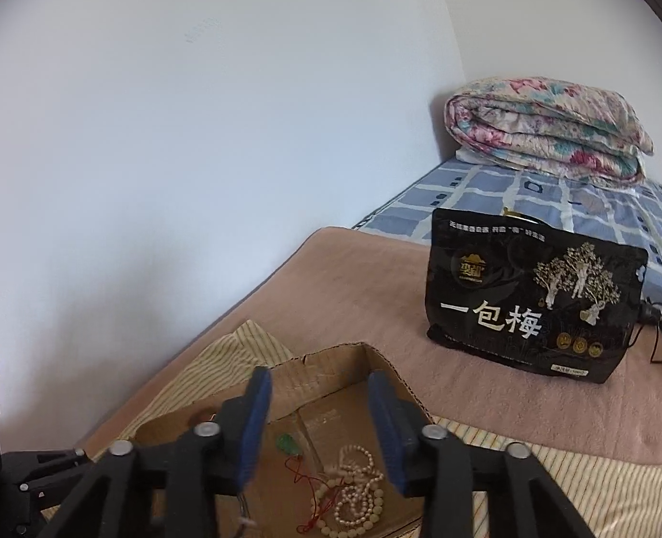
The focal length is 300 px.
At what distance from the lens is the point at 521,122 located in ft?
2.287

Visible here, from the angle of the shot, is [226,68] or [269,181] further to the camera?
[269,181]

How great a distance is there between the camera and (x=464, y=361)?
0.286m

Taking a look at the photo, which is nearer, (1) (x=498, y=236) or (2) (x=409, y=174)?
(1) (x=498, y=236)

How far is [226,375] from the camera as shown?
33.7 cm

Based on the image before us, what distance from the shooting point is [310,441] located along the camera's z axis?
9.42 inches

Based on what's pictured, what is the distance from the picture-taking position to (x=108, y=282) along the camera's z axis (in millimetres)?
306

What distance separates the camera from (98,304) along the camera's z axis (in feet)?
0.980

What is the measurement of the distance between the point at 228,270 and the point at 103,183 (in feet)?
0.786

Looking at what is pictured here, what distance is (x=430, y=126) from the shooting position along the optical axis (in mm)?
861

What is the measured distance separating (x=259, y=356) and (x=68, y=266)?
27.9cm

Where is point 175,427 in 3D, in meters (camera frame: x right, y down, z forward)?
(-0.151, 0.152, 0.228)

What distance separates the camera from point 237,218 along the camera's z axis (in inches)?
17.44

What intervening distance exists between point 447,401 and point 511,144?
2.808ft

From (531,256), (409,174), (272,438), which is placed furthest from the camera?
(409,174)

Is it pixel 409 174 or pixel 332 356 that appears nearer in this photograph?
pixel 332 356

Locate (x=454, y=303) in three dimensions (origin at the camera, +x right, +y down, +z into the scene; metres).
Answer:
(0.127, 0.033, 0.283)

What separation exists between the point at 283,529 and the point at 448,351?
24.9cm

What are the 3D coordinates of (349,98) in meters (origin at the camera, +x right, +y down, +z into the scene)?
(0.043, -0.372, 0.566)

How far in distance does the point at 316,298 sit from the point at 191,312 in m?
0.194

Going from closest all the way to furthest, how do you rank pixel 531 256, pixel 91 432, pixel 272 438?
pixel 531 256, pixel 272 438, pixel 91 432

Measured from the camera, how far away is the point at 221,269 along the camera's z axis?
44.1 centimetres

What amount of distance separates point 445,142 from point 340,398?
1.010 m
